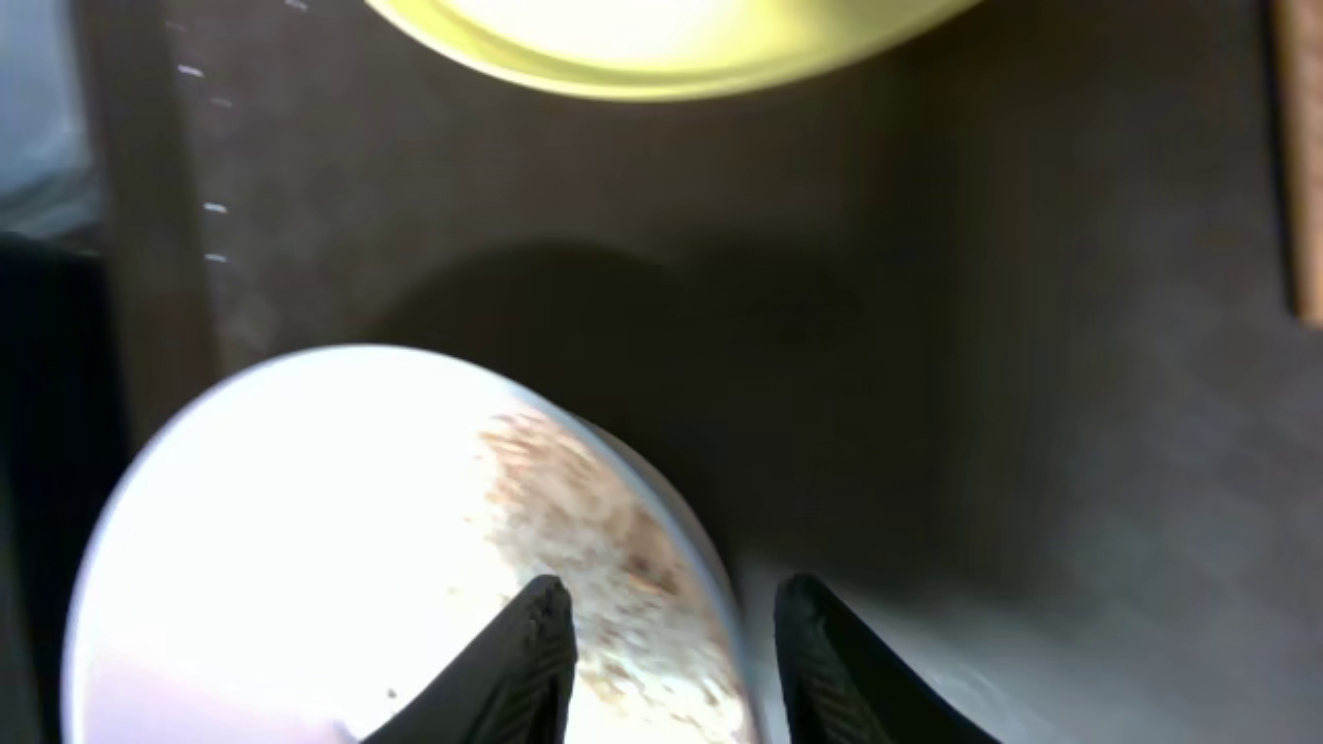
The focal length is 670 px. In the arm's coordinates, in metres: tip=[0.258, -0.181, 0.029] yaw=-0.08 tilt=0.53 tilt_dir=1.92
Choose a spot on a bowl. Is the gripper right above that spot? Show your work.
Bowl: pixel (623, 50)
Where the gripper would land: (701, 557)
Offset right in the image ≈ -0.016 m
Offset up in the image ≈ 0.097 m
Image right, in the arm's axes = (cos(yaw), sin(yaw)) = (cos(-0.08), sin(-0.08)) = (0.997, -0.080)
Image up, in the arm's axes = (-sin(yaw), cos(yaw)) = (0.080, 0.997)
Move = offset right * image right + offset up * image up = -0.016 * (0.997, -0.080) + 0.097 * (0.080, 0.997) = (-0.008, 0.098) m
Goal = tip + move = (0.258, -0.181) + (-0.008, 0.098) = (0.250, -0.083) m
Length of the move = sqrt((-0.008)^2 + 0.098^2) = 0.098 m
Lined up (within 0.02 m)? 0.098 >= 0.02, so no
